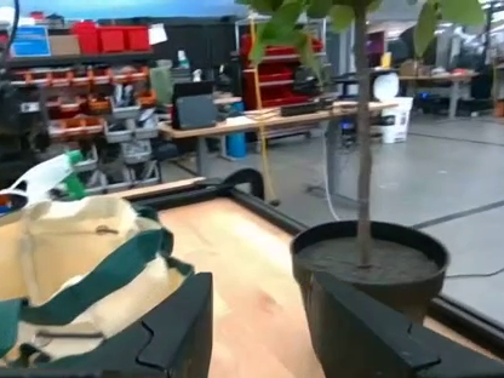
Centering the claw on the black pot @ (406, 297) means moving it 11.6 cm right and 8.9 cm down.
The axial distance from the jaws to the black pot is 13.9 cm.
